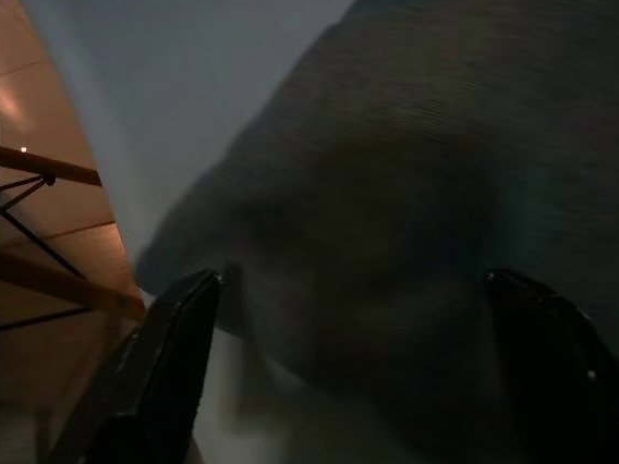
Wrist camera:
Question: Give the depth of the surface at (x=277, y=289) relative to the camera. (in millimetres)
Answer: Approximately 114 mm

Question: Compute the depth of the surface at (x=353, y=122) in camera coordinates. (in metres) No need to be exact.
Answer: Approximately 0.11 m

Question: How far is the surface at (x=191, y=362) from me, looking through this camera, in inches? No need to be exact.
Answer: Approximately 3 in

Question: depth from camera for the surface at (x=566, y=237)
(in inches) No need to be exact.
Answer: Approximately 4 in

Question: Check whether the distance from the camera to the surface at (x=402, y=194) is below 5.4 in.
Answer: Yes

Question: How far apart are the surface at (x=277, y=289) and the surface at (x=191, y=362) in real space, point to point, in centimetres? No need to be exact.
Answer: Approximately 3 cm

